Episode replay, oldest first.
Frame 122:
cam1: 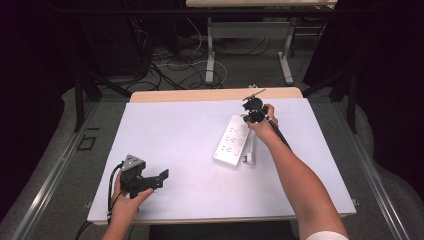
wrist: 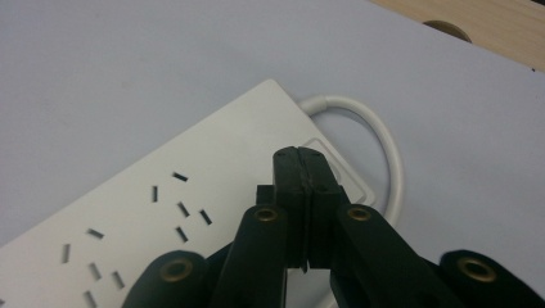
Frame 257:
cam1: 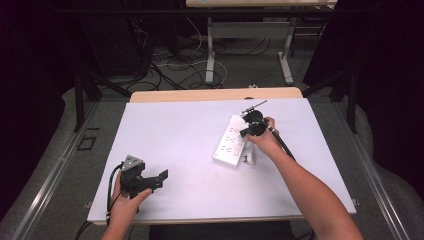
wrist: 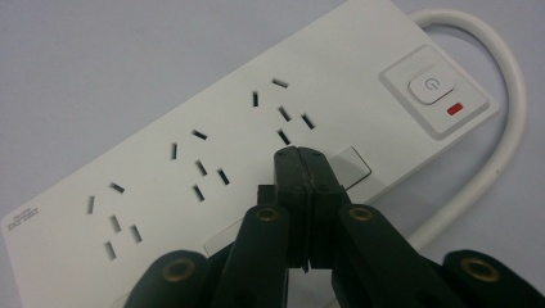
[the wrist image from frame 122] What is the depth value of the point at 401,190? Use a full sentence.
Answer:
The distance from the camera to the point at 401,190 is 15.4 cm.
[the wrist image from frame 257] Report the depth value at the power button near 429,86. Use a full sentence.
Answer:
The camera depth at the power button near 429,86 is 12.0 cm.
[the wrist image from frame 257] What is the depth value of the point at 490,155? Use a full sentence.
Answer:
From where the picture was taken, the point at 490,155 is about 13.2 cm away.
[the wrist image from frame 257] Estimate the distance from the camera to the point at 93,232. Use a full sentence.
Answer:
From the lens, the point at 93,232 is about 12.2 cm away.
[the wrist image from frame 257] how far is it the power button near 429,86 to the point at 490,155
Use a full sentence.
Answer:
Measured point to point, the power button near 429,86 and the point at 490,155 are 4.8 cm apart.
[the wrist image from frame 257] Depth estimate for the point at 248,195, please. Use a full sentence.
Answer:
From where the picture was taken, the point at 248,195 is about 11.8 cm away.
